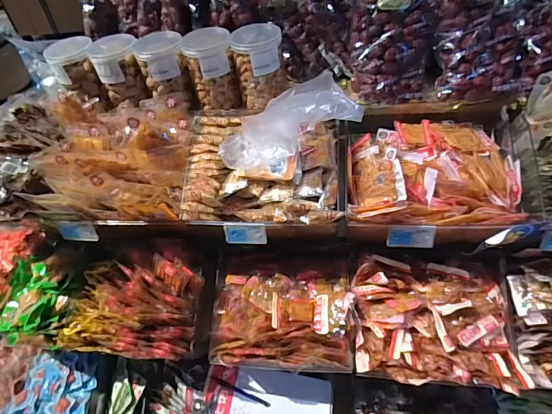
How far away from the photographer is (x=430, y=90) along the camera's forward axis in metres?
0.754

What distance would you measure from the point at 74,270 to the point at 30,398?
35.5 cm

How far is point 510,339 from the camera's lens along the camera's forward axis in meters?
0.726

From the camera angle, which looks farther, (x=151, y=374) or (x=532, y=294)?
(x=151, y=374)

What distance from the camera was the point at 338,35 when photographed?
77.4cm

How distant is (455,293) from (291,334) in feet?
1.069

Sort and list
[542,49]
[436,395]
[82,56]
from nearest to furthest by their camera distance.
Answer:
1. [542,49]
2. [82,56]
3. [436,395]

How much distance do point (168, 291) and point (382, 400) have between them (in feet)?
1.818

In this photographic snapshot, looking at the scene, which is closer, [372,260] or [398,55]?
[398,55]

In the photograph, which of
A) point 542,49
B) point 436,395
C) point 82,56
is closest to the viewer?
point 542,49

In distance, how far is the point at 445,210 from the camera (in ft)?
2.228

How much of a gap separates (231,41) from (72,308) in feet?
2.254

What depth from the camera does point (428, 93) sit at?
75.3 cm

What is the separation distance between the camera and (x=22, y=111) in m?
0.823

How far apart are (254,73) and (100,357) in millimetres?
806

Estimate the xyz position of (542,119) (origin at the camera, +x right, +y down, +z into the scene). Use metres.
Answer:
(0.455, -0.149, 0.648)

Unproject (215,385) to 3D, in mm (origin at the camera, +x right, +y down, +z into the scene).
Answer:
(-138, 411, 874)

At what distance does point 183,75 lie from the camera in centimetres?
79.1

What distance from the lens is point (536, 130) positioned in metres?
0.663

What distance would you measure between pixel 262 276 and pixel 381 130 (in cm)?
40.0

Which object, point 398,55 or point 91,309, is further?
point 91,309

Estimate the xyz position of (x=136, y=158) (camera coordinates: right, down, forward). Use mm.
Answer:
(-304, -105, 825)

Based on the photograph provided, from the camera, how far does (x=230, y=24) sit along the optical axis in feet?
2.643
